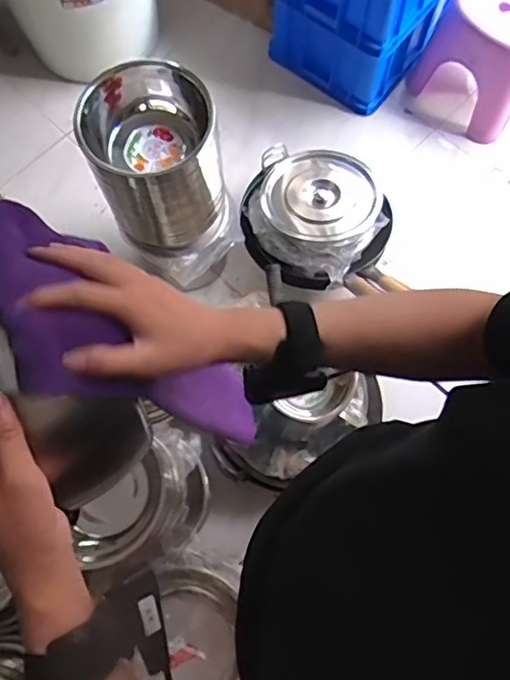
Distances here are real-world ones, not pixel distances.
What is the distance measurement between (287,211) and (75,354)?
1.135 metres

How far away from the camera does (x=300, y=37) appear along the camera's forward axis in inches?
66.79

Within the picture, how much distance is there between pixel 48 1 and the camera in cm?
149.7

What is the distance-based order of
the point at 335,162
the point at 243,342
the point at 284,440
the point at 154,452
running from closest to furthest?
the point at 243,342
the point at 154,452
the point at 284,440
the point at 335,162

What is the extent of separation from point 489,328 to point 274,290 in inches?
42.04

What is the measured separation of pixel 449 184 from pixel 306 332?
157.2 cm

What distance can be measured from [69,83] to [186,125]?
0.723m

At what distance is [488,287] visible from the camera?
2.080 metres

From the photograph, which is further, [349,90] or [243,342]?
[349,90]

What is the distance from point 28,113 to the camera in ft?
5.825

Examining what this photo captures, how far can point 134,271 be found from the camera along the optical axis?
1.477 ft

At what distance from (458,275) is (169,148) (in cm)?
128.4

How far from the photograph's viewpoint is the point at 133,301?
0.429m

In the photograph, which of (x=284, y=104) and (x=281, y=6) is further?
(x=284, y=104)

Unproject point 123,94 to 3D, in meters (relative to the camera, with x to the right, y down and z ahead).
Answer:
(-0.235, -0.441, 1.031)

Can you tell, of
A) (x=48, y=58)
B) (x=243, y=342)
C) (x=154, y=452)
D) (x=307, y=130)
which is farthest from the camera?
(x=307, y=130)

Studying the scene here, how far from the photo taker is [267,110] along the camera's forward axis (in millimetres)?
1880

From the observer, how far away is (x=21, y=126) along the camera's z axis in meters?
1.804

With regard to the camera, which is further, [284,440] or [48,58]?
[48,58]

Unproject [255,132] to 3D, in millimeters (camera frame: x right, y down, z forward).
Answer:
(0, -713, 1974)

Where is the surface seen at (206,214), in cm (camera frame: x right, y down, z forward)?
(-11.2, -29.1, 133.6)

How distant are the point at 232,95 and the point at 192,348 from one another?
65.42 inches

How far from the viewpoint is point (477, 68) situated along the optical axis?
1667 mm
